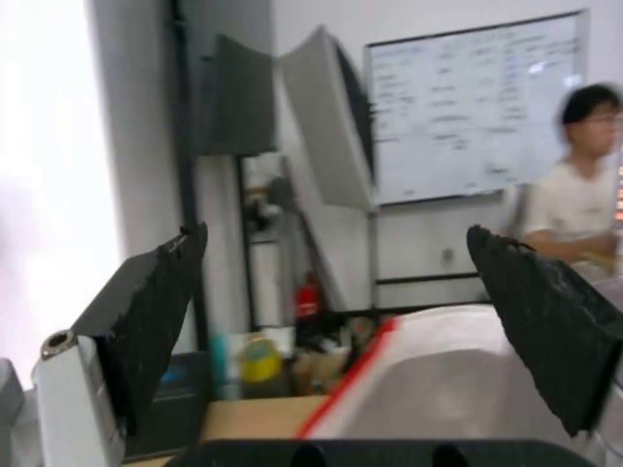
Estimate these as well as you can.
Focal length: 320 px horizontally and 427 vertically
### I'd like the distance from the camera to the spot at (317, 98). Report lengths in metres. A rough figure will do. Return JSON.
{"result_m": 1.5}

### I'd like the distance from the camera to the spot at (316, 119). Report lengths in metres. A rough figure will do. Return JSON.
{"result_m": 1.6}

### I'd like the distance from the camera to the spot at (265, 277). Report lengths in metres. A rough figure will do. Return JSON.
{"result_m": 1.8}

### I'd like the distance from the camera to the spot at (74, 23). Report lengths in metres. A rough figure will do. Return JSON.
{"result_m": 0.6}

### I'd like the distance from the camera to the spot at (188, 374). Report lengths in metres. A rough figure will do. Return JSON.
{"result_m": 0.6}

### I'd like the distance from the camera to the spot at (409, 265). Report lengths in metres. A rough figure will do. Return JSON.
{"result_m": 2.8}

